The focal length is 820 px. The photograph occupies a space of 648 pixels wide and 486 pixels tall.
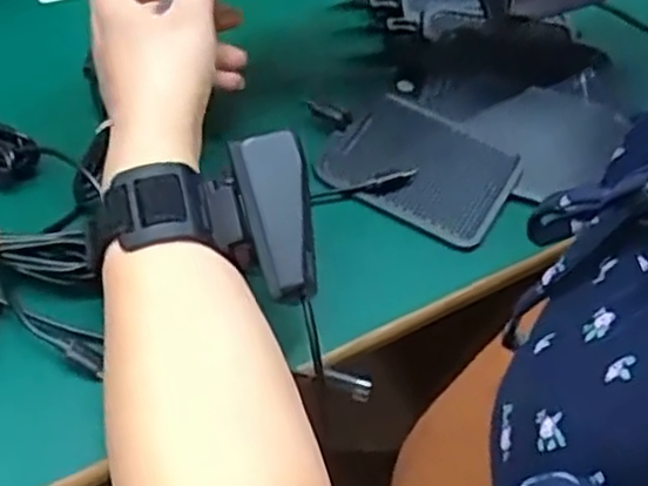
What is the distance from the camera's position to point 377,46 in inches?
20.86

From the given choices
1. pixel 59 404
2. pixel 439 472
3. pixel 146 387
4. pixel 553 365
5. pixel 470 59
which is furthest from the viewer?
pixel 470 59

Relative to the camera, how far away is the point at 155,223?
12.40 inches

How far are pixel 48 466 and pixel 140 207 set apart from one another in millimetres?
124

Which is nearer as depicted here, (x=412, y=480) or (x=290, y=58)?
(x=412, y=480)

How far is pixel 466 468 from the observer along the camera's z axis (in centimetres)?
41.6

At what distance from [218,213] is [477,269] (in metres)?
0.179

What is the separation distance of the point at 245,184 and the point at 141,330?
3.08 inches

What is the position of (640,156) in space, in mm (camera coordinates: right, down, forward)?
(127, -35, 336)

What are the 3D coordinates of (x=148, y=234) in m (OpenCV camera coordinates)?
(-0.068, -0.003, 0.315)

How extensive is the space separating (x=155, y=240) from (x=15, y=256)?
86mm

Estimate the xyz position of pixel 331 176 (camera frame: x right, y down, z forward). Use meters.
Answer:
(0.004, -0.036, 0.445)

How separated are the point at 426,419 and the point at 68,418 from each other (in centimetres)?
20.0

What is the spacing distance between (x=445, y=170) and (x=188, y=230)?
180mm

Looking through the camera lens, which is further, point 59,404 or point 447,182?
point 447,182

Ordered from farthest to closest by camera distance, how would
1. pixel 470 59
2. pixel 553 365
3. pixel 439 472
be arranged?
pixel 470 59
pixel 439 472
pixel 553 365

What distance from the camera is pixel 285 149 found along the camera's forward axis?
0.349 meters

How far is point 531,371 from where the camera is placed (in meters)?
0.283

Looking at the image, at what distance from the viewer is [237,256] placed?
0.341 m

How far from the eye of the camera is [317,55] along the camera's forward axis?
0.522 m

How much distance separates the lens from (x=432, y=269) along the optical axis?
1.497ft

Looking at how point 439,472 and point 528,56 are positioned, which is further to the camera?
point 528,56

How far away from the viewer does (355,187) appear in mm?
435
